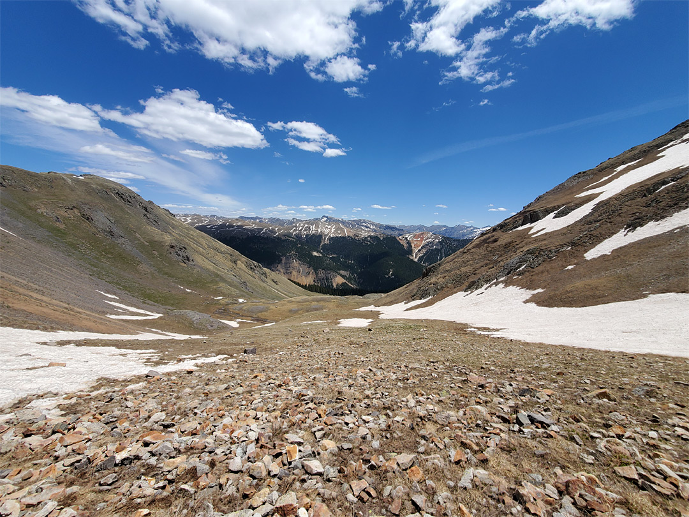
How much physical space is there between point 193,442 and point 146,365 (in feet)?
36.2

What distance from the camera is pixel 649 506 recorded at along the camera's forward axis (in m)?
4.38

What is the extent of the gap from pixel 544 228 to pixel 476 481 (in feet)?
246

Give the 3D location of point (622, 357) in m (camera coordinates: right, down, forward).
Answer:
(14.79, 5.25, 13.78)

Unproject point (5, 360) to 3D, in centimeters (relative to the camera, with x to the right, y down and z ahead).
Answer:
(-1662, 502, 1270)

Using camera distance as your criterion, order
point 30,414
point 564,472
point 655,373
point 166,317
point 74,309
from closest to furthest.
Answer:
point 564,472 < point 30,414 < point 655,373 < point 74,309 < point 166,317

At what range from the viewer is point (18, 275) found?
146 feet

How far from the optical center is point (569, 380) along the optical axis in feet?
33.4

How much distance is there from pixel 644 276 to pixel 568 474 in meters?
38.7

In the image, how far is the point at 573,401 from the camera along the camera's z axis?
838 cm

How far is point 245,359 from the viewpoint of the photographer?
54.8ft

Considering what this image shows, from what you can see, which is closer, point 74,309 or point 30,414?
point 30,414

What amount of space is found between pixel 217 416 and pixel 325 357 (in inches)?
354

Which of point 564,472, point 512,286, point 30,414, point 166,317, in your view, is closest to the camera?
point 564,472

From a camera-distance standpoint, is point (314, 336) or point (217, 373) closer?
point (217, 373)

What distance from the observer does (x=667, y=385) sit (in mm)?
9172

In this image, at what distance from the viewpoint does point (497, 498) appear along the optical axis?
4789 millimetres

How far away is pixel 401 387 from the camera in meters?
10.5

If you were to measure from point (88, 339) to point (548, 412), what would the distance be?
30998 mm

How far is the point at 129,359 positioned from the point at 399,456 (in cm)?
1758

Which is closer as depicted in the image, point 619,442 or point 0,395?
point 619,442

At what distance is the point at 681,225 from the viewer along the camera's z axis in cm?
3566

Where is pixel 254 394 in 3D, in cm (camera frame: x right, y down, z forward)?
(-338, 514, 977)
